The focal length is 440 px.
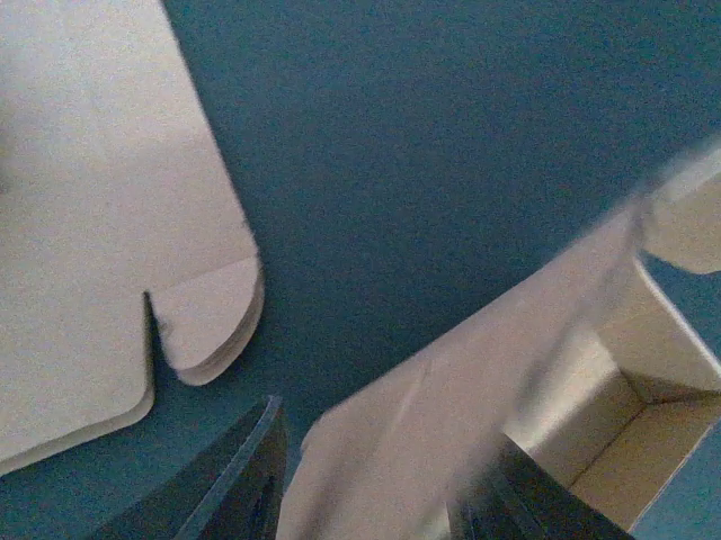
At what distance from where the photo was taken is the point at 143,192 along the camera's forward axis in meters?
0.24

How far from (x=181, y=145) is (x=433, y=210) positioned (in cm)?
15.6

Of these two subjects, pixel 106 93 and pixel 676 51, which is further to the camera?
pixel 676 51

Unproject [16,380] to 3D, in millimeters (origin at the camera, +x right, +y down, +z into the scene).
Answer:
(-158, 49, 200)

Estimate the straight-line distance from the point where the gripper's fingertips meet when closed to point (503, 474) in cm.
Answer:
3.8

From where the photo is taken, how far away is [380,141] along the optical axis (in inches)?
11.60

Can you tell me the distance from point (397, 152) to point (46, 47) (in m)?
0.23

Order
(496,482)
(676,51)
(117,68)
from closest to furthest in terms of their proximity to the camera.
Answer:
(496,482)
(117,68)
(676,51)

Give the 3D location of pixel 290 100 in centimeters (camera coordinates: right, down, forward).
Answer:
(-4.8, -11.6, 29.7)

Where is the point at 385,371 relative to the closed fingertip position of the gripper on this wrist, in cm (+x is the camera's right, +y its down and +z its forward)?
(1.2, 2.0, 14.1)

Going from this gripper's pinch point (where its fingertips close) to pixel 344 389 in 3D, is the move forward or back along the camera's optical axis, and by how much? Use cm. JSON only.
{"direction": "forward", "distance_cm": 13.4}

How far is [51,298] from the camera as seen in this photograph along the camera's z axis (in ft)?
0.72

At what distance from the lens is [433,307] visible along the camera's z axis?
0.25 metres

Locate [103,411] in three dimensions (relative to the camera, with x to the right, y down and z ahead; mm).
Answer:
(-117, 62, 198)

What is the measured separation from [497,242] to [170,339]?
0.20 metres

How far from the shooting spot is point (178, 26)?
12.14 inches

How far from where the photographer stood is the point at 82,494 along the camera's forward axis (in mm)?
197

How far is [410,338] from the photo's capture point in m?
0.25

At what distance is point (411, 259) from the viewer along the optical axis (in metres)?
0.26

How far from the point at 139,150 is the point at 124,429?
0.15 meters

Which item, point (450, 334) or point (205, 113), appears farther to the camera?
point (205, 113)

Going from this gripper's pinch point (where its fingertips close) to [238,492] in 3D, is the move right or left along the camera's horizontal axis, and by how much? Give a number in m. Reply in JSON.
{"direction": "left", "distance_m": 0.018}

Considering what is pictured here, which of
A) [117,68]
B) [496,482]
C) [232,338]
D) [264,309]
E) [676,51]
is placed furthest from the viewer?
[676,51]

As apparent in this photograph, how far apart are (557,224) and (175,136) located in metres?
0.24

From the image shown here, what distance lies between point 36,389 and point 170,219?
102 millimetres

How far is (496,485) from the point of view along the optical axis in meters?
0.06

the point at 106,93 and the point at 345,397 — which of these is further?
the point at 106,93
